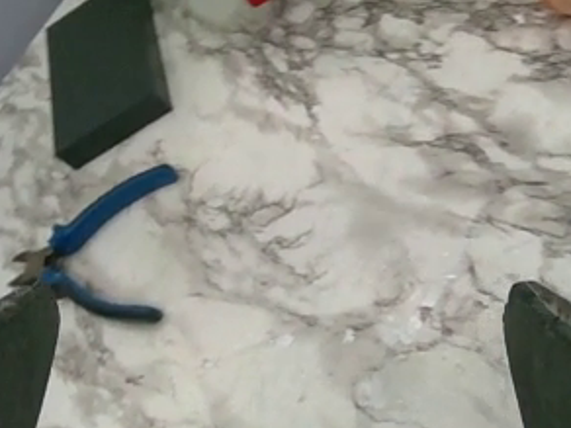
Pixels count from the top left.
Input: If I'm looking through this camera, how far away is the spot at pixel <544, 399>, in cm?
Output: 12.3 cm
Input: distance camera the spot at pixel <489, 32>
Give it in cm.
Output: 47.9 cm
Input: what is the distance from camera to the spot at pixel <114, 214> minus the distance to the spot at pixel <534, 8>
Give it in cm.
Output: 10.6 cm
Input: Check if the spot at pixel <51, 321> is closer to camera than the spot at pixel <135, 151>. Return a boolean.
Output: true
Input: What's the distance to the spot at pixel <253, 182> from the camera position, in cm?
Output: 52.3 cm
